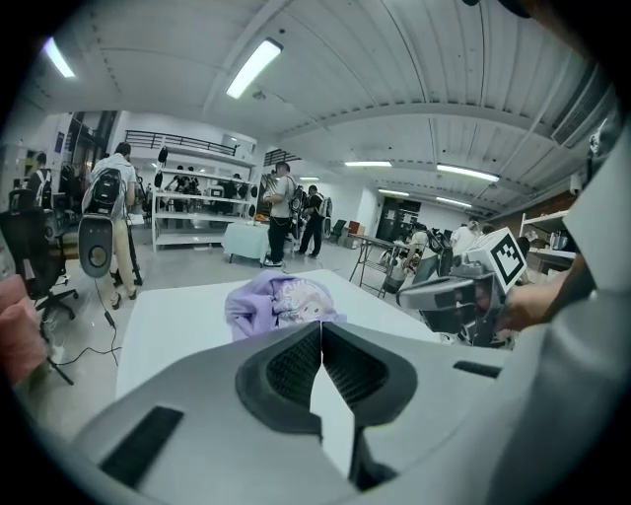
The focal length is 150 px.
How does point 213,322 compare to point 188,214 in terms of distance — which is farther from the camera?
point 188,214

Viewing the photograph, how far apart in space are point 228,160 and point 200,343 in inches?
135.17

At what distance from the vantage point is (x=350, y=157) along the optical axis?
3845 mm

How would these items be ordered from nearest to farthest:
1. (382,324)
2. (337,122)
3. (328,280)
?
(382,324)
(328,280)
(337,122)

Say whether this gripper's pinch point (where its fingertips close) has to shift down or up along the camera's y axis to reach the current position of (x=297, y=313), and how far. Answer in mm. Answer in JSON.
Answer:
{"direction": "down", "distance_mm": 81}

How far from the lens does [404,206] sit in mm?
5109

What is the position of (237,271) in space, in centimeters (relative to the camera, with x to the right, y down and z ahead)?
(-123.5, 33.0, 210.4)

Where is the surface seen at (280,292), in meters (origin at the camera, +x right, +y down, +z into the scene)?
(-0.088, 0.099, 0.337)

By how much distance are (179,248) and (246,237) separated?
1.560 m

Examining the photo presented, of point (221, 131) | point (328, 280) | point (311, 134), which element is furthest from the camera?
point (221, 131)

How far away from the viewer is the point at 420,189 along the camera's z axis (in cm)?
447.9

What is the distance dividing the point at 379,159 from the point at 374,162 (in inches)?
30.77

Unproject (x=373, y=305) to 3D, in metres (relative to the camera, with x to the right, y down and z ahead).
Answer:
(0.209, 0.208, 0.524)

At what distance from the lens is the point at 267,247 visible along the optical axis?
2.290 metres

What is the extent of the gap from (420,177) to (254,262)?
5058mm

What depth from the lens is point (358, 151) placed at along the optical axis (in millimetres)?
3357

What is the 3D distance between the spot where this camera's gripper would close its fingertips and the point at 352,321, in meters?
0.359

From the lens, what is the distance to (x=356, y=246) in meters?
5.553

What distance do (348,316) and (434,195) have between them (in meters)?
5.808

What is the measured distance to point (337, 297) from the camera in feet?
1.768

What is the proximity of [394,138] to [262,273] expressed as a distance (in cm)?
342.8

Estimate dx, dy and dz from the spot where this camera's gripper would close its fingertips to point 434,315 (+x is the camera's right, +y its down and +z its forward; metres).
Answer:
(0.164, 0.043, 0.067)

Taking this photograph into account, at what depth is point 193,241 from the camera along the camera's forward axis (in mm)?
2342

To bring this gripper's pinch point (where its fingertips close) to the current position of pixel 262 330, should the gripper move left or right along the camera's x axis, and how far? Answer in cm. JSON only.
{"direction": "left", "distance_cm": 11.8}

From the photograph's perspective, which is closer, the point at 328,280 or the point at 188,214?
the point at 328,280

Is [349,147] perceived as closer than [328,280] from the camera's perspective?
No

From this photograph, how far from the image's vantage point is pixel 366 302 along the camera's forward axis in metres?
0.538
